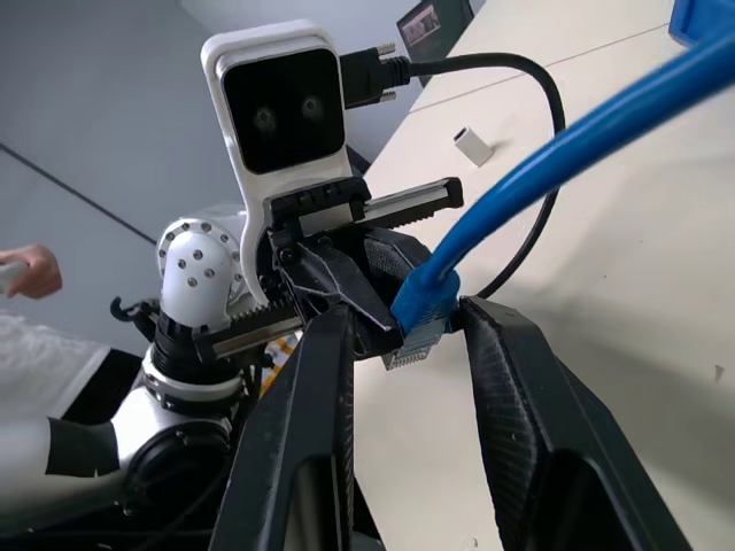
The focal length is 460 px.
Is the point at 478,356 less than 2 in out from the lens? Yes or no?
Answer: no
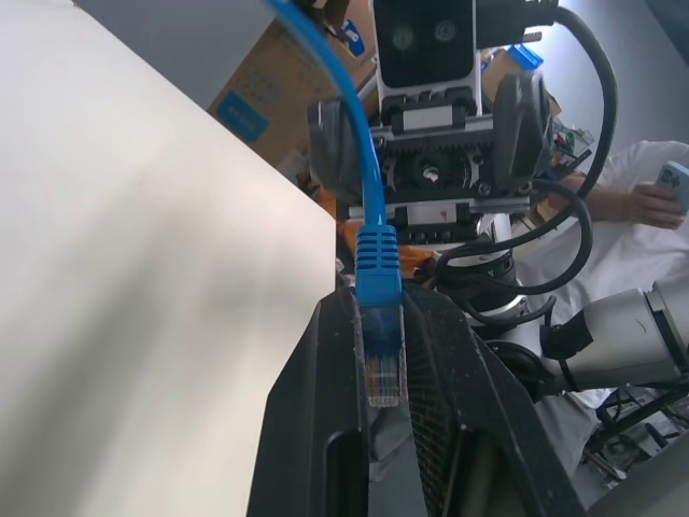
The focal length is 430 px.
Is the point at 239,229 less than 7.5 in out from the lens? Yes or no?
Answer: no
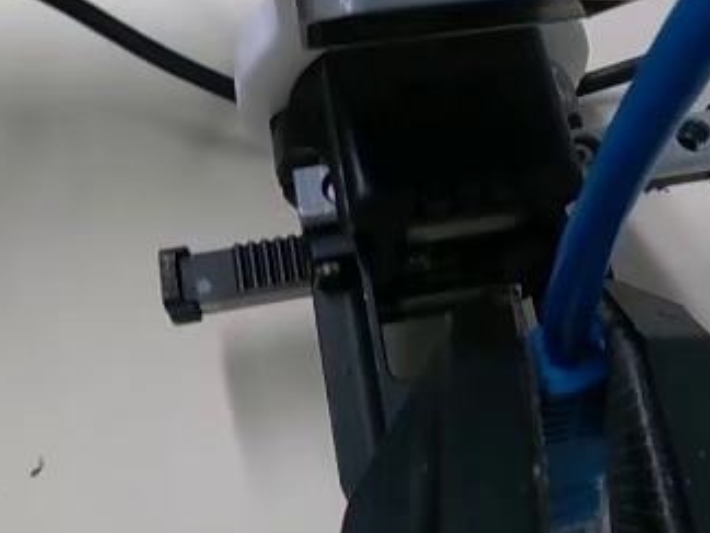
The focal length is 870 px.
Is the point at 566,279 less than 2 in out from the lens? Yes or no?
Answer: no
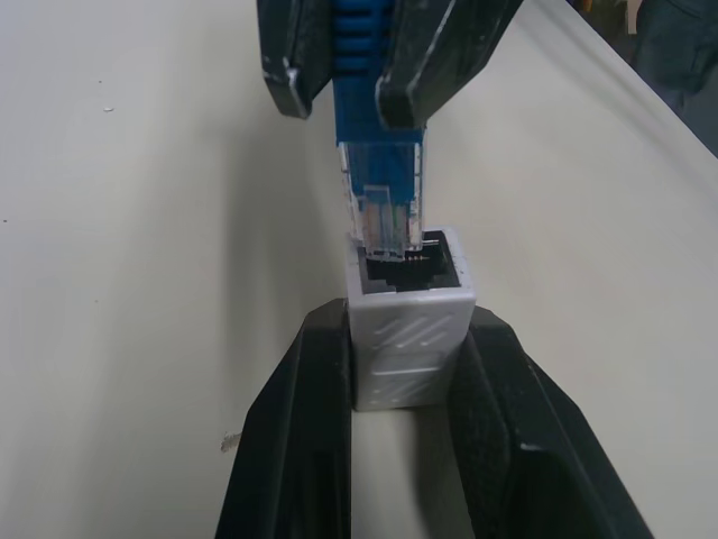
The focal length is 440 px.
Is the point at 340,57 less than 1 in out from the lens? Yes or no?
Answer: no
